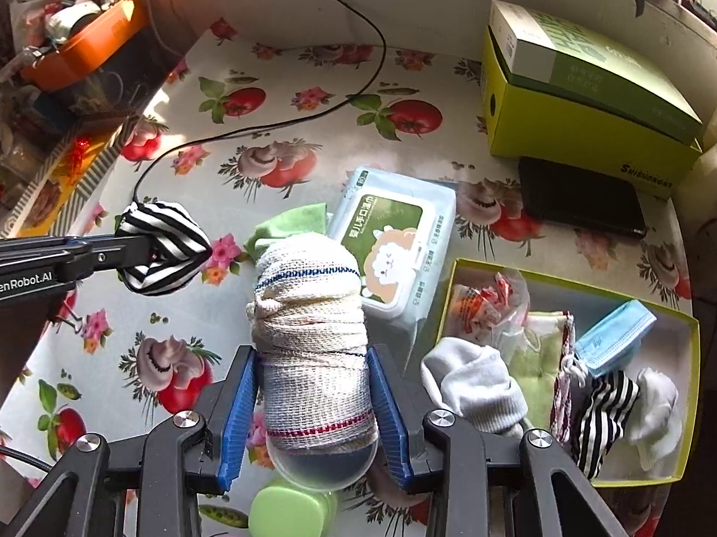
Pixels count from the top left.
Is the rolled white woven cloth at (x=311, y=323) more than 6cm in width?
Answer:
no
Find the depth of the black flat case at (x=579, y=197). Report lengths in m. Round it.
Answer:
around 0.26m
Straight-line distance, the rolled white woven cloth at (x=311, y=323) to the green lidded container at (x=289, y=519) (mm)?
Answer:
around 151mm
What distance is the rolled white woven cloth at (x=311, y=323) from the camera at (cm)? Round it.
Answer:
around 11cm
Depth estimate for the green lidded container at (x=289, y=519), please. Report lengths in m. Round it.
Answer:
around 0.17m
